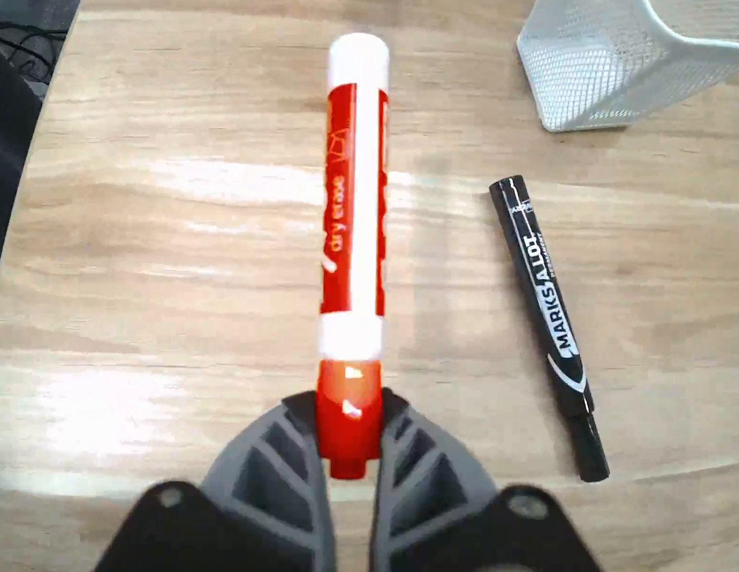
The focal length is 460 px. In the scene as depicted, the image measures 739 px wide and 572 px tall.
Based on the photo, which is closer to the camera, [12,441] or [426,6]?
[12,441]

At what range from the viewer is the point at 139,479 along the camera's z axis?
20.5cm

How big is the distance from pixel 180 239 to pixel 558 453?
0.746ft

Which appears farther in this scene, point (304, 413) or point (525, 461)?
point (525, 461)

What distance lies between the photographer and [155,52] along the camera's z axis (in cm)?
24.2

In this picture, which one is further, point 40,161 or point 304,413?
point 40,161

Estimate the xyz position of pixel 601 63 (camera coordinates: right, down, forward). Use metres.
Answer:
(0.110, -0.104, 0.205)

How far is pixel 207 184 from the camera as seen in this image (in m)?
0.234

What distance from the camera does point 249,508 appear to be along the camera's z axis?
0.236 ft

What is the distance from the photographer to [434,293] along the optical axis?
244 millimetres

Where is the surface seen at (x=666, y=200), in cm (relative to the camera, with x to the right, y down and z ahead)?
(18.9, -5.4, 28.0)

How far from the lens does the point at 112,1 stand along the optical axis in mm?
243

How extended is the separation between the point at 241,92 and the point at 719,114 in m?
0.331

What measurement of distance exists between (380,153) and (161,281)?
15.1cm

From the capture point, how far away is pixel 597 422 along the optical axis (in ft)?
0.811

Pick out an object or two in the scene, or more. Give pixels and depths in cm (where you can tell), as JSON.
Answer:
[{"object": "white mesh pen holder", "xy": [644, 12]}, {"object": "black permanent marker", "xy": [545, 324], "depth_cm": 23.5}, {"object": "orange-and-white dry-erase marker", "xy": [355, 208], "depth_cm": 11.4}, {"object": "wooden table", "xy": [166, 136], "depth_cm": 23.5}]

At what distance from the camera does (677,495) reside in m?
0.249

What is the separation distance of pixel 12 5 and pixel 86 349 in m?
1.314
